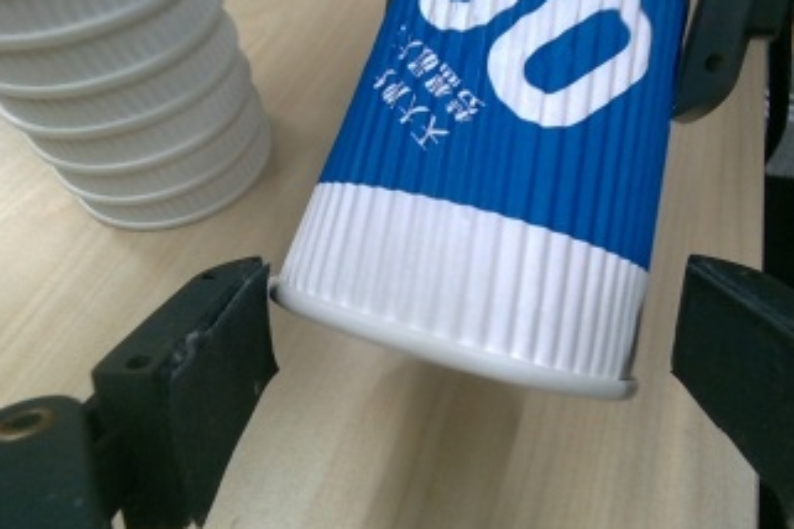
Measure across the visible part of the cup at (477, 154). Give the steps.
True size ≈ 5.7 cm
Edge pixels: (339, 135), (658, 179)
Size in the image = √((658 - 339)² + (179 - 135)²) = 322 px
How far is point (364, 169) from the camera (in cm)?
9.2
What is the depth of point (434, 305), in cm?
8.3
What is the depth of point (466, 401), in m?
0.15
